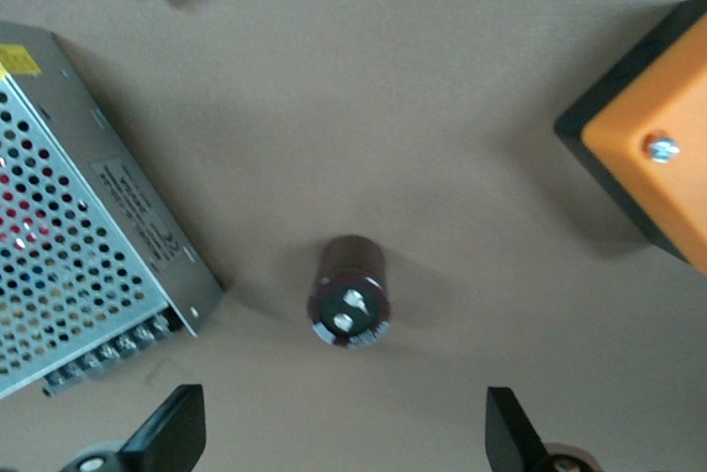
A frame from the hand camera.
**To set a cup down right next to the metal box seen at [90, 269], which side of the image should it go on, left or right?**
left

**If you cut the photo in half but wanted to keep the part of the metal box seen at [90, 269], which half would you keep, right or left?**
left

